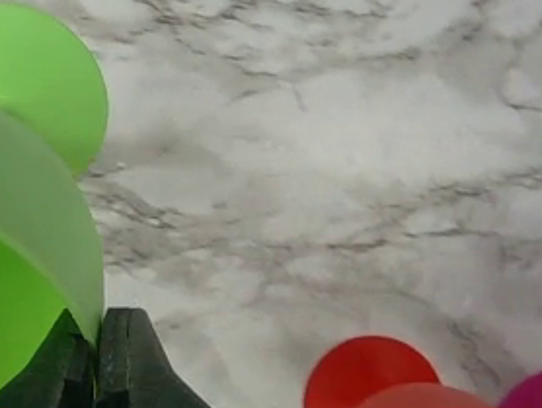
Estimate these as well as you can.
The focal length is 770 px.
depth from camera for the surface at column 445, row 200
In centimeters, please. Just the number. 42.6
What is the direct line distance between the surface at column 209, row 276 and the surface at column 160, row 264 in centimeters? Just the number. 2.7
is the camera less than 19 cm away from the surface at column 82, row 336 yes
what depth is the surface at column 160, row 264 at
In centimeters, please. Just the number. 41.5
